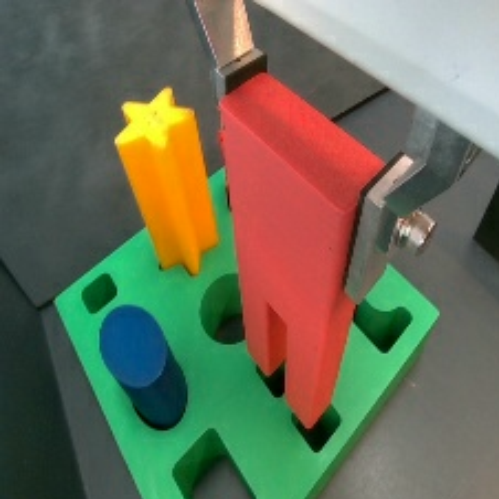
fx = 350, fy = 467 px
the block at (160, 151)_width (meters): 0.052
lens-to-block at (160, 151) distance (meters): 0.222
